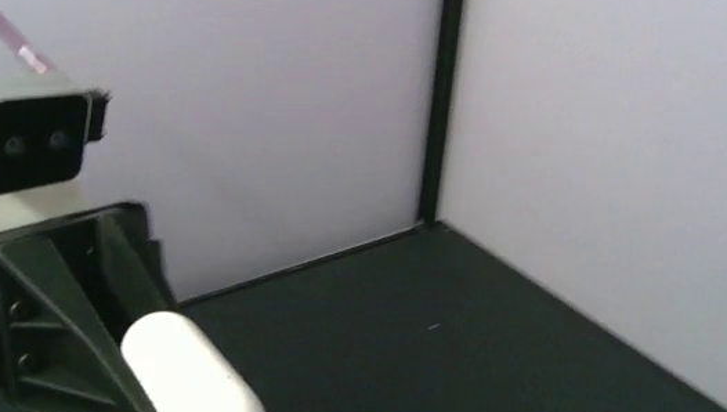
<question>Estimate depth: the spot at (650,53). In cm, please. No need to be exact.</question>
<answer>70 centimetres.</answer>
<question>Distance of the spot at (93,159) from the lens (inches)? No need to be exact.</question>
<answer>28 inches.</answer>
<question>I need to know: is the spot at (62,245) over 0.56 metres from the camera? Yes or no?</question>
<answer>No.</answer>
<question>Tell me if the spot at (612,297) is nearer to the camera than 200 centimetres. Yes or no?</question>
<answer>Yes.</answer>
